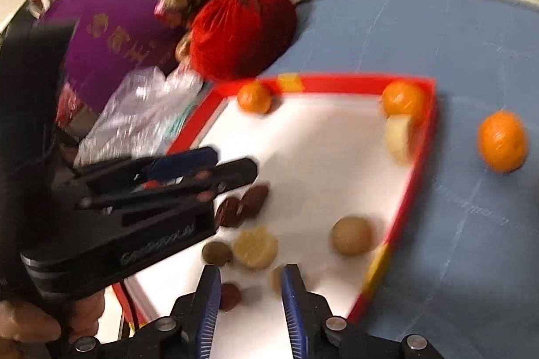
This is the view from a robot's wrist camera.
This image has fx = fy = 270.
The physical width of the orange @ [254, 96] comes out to 3.4 centimetres.
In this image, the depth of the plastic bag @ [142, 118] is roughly 37.9 centimetres.
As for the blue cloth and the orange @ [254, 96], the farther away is the orange.
